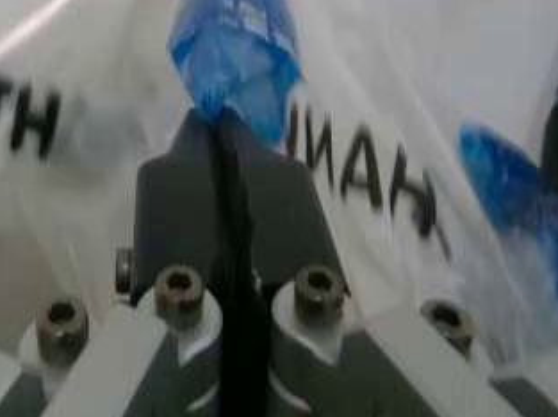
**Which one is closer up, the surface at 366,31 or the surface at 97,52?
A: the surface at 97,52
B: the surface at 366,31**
A

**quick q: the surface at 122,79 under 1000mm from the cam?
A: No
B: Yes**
B

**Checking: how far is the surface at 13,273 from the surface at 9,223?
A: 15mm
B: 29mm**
B

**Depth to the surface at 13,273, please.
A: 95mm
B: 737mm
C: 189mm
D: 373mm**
D

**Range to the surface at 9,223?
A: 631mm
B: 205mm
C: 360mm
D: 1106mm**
C

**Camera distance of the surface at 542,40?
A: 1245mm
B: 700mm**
B

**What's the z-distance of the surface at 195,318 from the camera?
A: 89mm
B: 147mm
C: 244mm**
A

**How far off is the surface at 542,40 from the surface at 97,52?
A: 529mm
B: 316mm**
A

